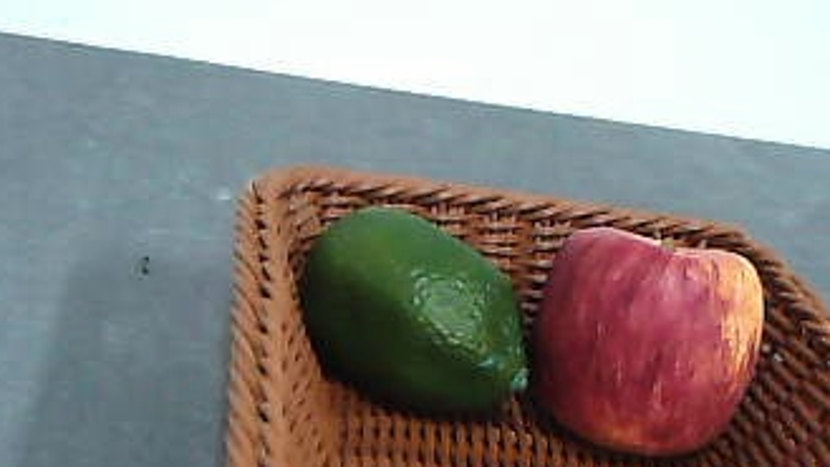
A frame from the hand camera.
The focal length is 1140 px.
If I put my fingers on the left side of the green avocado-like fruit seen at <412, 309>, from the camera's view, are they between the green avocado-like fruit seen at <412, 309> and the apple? No.
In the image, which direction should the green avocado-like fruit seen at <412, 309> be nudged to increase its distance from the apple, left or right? Left.
